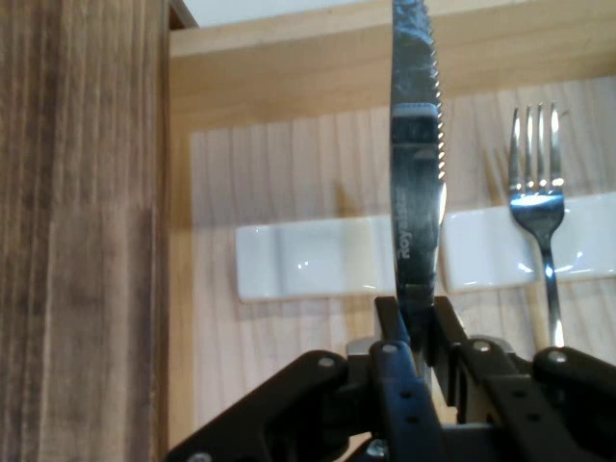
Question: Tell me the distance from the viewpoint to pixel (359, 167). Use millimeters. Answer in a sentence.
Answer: From the lens, pixel (359, 167) is about 360 millimeters away.

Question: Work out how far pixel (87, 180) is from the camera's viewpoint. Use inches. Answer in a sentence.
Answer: From where the picture was taken, pixel (87, 180) is about 10.4 inches away.

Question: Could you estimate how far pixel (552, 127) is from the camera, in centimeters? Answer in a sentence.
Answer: From the viewpoint of this photo, pixel (552, 127) is 32.3 centimeters away.

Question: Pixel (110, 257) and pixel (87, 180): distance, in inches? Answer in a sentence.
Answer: A string stretched from pixel (110, 257) to pixel (87, 180) would measure 1.5 inches.

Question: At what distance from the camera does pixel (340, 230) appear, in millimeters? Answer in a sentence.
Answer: Pixel (340, 230) is at a depth of 334 millimeters.

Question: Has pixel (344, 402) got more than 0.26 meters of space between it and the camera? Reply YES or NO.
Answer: NO

